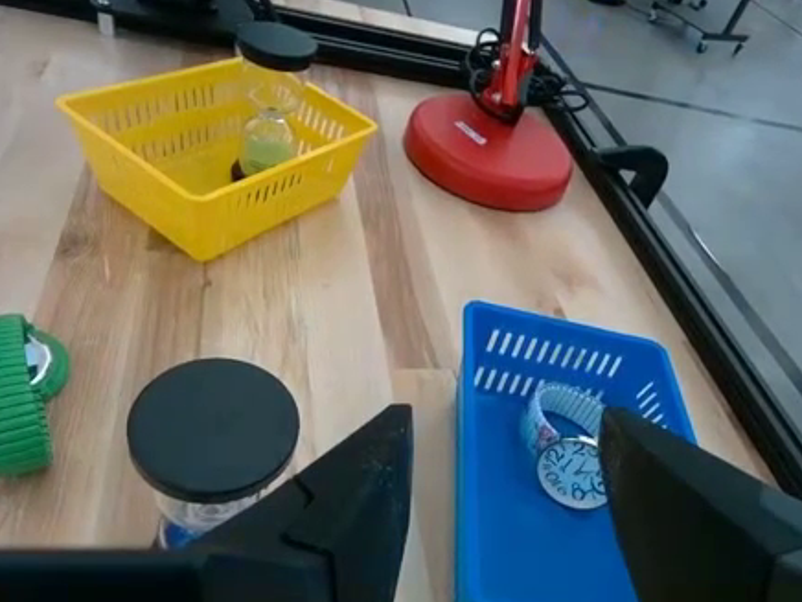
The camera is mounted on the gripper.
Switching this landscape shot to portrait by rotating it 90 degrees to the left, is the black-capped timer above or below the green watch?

above

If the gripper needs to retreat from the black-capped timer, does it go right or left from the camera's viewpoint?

right

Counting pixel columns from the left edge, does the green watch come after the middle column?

no

